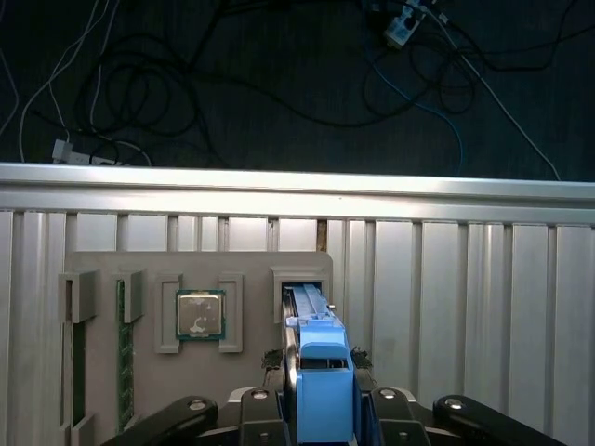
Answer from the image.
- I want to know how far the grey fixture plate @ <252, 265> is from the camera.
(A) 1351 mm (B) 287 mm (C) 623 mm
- (B)
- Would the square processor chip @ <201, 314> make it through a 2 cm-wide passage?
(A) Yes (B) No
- (B)
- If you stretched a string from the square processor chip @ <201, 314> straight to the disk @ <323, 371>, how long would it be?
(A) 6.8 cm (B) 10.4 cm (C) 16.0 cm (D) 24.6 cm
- (C)
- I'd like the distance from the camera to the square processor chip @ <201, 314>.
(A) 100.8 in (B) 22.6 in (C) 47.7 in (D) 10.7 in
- (D)
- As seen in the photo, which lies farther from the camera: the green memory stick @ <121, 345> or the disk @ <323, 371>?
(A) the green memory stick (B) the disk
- (A)
